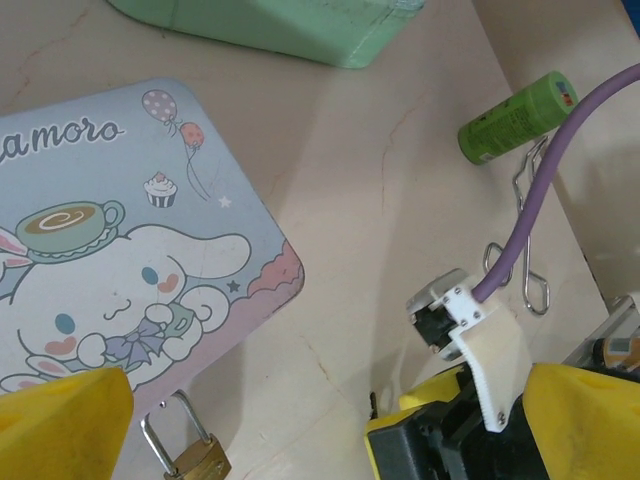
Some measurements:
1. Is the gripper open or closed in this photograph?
The gripper is open.
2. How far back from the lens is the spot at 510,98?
~394mm
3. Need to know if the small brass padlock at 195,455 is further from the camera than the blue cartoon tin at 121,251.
yes
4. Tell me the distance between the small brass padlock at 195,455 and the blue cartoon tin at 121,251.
~119mm
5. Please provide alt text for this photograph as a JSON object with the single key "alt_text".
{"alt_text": "A pale surface seen between yellow gripper fingers, with a pastel cartoon-decorated item, a padlock, a green cylinder, a bent metal wire object and a purple cable."}
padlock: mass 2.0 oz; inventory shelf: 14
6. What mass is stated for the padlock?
2.0 oz
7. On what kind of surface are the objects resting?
A pale, marble-like surface with faint veins
